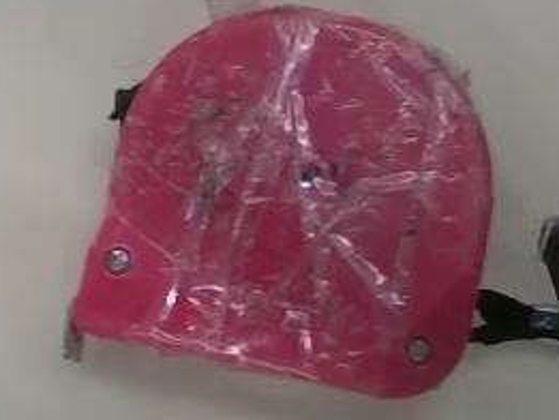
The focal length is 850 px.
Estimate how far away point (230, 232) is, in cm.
12.8
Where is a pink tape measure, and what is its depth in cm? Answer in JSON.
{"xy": [298, 196], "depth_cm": 12.7}
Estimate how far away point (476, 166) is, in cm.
12.5
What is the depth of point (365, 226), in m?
0.125
